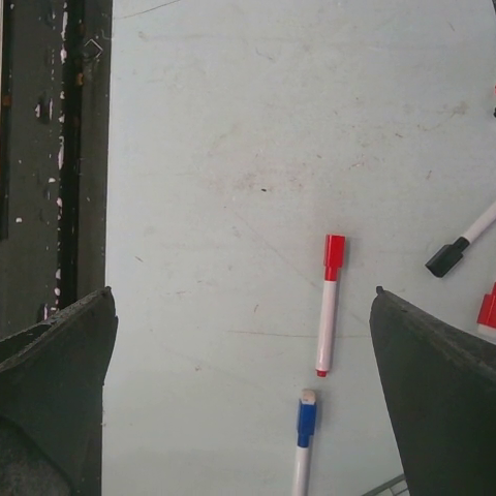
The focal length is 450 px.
<question>gripper to the black-capped white marker seen at <447, 255>: go left or go right? Use a full sentence.</question>
<answer>Measured against the claw, the black-capped white marker seen at <447, 255> lies right.</answer>
<question>distance from fingertips to the red-capped marker seen at <335, 242>? Use a full sentence.</question>
<answer>The distance separating the red-capped marker seen at <335, 242> from the fingertips is 188 mm.</answer>
<question>What's the range from the camera to the black-capped white marker seen at <447, 255>? Use a full sentence.</question>
<answer>Seen from the camera, the black-capped white marker seen at <447, 255> lies at a depth of 327 mm.</answer>
